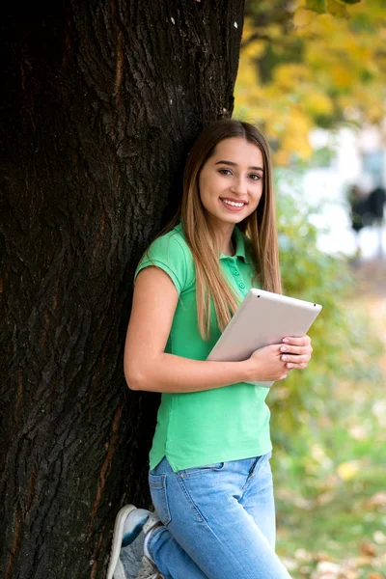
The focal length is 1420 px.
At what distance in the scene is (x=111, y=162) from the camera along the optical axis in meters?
4.47

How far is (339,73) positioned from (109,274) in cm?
705

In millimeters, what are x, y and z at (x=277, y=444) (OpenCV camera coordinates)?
(562, 1031, 9482)

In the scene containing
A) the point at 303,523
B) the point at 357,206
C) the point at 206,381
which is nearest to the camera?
the point at 206,381

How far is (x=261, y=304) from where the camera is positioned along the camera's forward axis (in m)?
3.97

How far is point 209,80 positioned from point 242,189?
51cm

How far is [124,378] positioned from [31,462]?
404 mm

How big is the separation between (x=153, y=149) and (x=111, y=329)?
594mm

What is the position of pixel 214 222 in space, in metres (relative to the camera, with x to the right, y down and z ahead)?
(0.07, -0.22, 4.61)

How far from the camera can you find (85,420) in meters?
4.56

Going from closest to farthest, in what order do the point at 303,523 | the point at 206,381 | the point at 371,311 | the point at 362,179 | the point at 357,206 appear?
the point at 206,381 → the point at 303,523 → the point at 371,311 → the point at 357,206 → the point at 362,179

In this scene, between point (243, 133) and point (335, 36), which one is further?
point (335, 36)

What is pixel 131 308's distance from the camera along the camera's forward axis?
4.48 metres

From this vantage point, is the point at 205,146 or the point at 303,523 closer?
the point at 205,146

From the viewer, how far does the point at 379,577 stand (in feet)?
25.5

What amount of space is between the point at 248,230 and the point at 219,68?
1.83ft

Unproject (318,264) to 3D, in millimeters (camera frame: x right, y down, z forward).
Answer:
(798, -156, 9022)

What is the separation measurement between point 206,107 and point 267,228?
455mm

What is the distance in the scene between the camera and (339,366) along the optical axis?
31.9ft

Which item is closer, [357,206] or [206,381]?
[206,381]

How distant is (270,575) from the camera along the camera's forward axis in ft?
13.1

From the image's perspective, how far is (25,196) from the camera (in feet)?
14.7

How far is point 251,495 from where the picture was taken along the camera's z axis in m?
4.35
